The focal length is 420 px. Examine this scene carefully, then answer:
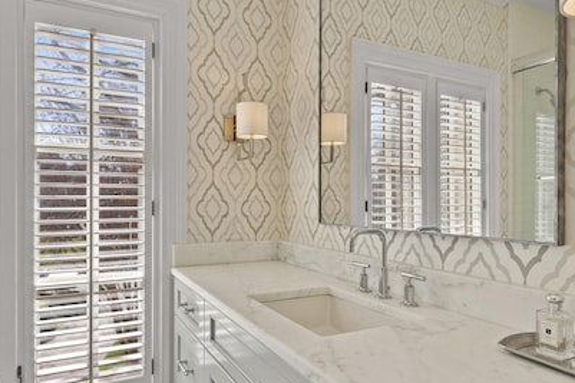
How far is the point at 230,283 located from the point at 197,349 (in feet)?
0.92

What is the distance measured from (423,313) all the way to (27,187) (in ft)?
5.44

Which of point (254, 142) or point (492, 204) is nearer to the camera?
point (492, 204)

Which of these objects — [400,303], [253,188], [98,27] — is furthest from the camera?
[253,188]

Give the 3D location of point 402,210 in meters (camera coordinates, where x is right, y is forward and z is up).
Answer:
(0.42, 1.56, -0.07)

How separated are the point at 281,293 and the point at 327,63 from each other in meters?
1.10

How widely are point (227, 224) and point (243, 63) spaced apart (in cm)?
87

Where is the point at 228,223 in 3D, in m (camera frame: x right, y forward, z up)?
(-0.31, 2.20, -0.17)

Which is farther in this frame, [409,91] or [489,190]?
[409,91]

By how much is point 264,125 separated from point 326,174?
0.39m

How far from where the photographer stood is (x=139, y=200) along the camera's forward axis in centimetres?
198

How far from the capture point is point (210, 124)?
2.17 meters

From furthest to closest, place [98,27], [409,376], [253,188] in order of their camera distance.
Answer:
1. [253,188]
2. [98,27]
3. [409,376]

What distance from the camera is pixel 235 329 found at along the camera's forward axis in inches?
49.0

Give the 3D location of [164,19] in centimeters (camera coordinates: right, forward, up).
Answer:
(-60, 205, 84)

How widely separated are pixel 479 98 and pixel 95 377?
194 cm

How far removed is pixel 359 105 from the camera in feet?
5.93

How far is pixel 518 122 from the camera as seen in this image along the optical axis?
1.15 m

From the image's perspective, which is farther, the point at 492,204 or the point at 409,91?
the point at 409,91

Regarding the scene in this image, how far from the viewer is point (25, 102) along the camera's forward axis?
1782 millimetres

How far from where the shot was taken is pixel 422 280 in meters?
1.35

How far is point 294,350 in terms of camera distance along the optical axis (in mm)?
928

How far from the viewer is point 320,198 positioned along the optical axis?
201 centimetres
